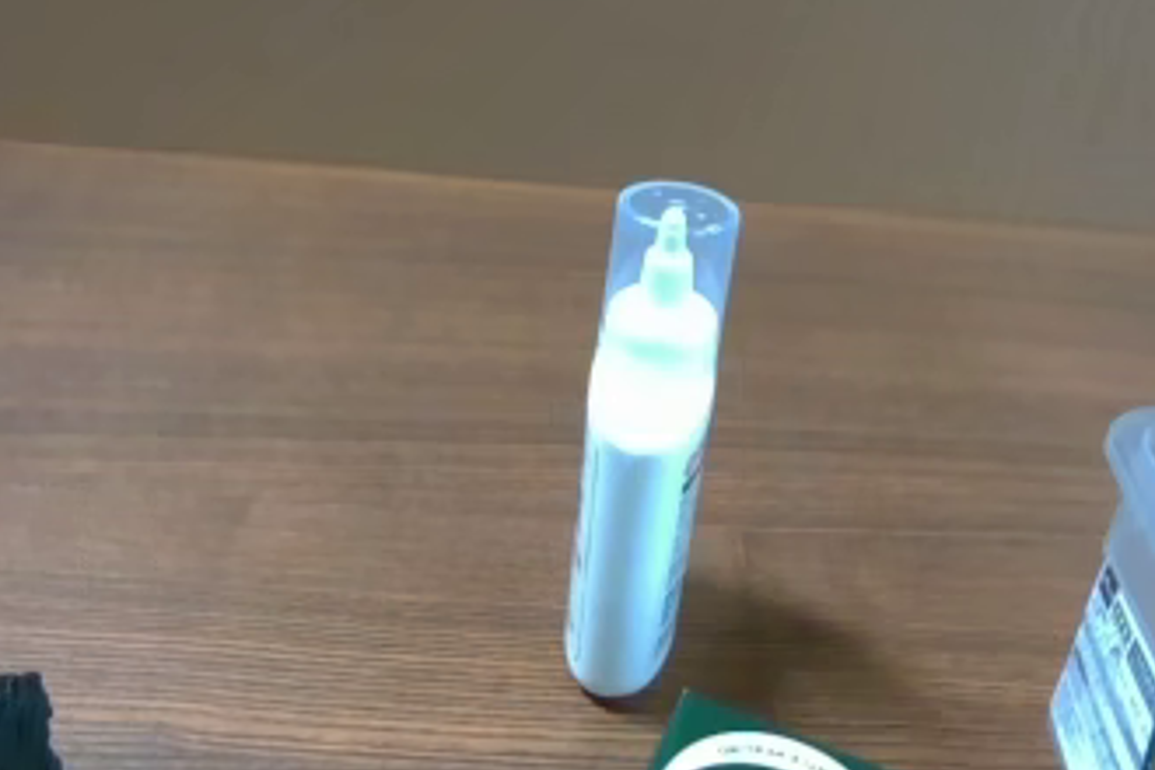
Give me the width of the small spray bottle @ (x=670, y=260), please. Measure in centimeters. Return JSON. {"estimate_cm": 3}
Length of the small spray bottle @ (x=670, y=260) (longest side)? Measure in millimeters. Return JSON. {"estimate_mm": 141}
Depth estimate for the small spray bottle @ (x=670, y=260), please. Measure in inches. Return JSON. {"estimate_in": 11}
